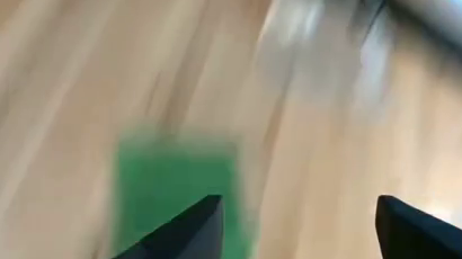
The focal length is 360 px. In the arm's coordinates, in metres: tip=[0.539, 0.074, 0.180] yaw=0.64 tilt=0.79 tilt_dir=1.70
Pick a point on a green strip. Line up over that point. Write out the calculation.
Green strip: at (171, 203)
Spot straight below the gripper: (170, 241)
Offset right in the picture ≈ -0.002 m
Offset up in the picture ≈ 0.028 m
Picture right, in the arm's axes = (cos(yaw), sin(yaw)) = (cos(0.64), sin(0.64)) = (0.802, 0.597)
Picture up, in the arm's axes = (-sin(yaw), cos(yaw)) = (-0.597, 0.802)
Move = offset right × picture right + offset up × picture up = -0.002 × (0.802, 0.597) + 0.028 × (-0.597, 0.802) = (-0.018, 0.021) m
New position = tip + move = (0.539, 0.074) + (-0.018, 0.021) = (0.521, 0.095) m
Distance to move = √((-0.018)² + 0.021²) = 0.028 m
Lined up already (within 0.02 m)? 0.028 ≥ 0.02, so no
